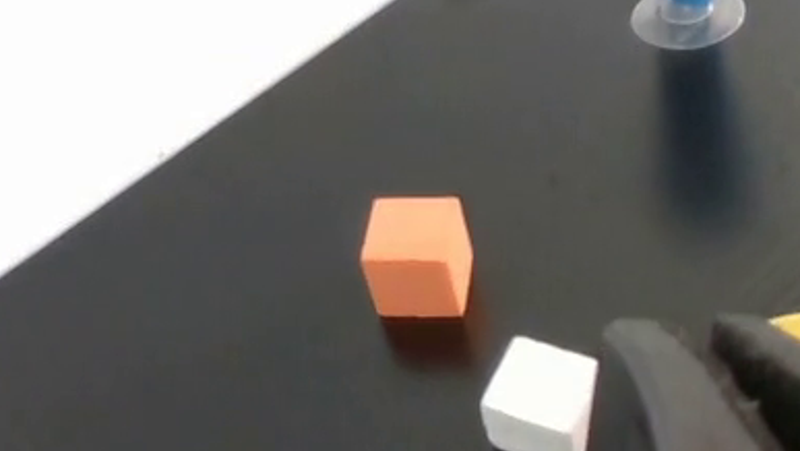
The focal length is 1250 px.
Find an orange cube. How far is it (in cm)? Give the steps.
Location: (418, 255)
Opposite edges: (417, 197), (417, 315)
Apparent span = 315 - 197 = 118 px
True span: about 5.0 cm
Depth = focal length * true span / apparent span = 1250 * 5.0 / 118 = 53.0 cm
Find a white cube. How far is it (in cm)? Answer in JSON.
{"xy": [536, 400], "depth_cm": 45.3}
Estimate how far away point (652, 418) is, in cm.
9.5
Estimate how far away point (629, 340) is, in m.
0.11
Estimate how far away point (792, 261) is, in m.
0.50
